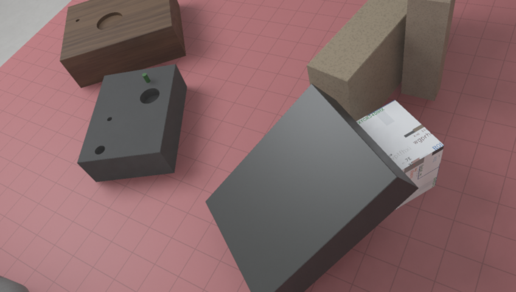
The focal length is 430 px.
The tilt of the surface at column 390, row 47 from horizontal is 90 deg.
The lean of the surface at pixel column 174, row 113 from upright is 0 deg.
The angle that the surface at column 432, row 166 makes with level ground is 90 deg.
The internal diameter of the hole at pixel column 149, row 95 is 26 mm.
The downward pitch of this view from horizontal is 52 deg.
